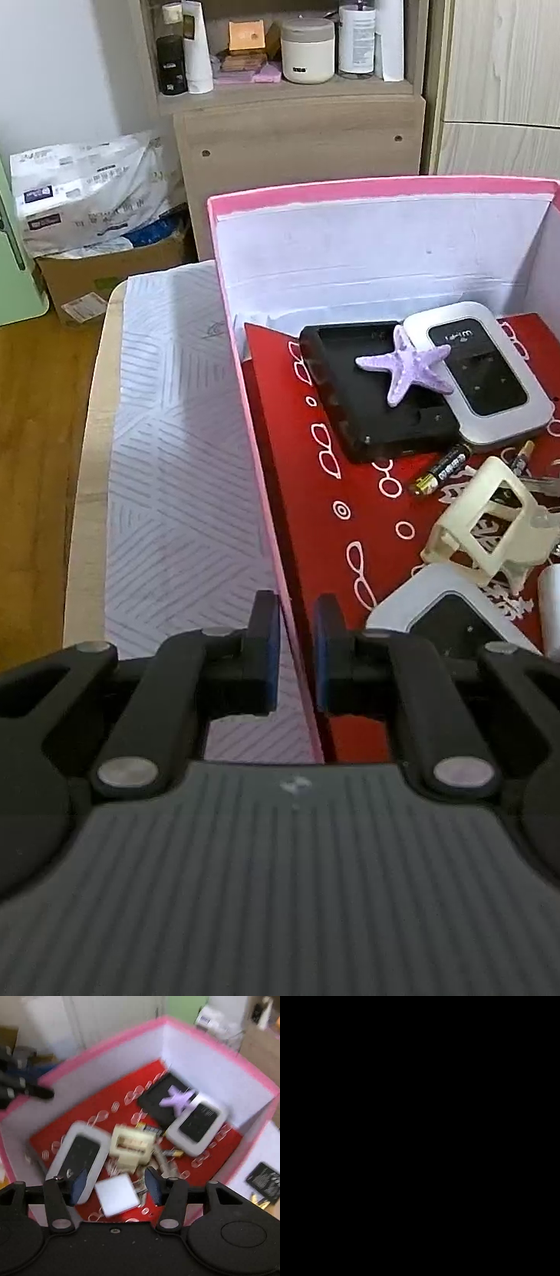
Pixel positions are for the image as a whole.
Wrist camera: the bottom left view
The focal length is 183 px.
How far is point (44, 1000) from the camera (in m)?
0.814
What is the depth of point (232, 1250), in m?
0.038
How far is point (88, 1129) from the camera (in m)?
0.247
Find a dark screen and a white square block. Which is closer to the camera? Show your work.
Dark screen: at (80, 1157), depth ≈ 23.3 cm
White square block: at (117, 1194), depth ≈ 20.7 cm
Depths: 20.7 < 23.3
Answer: white square block
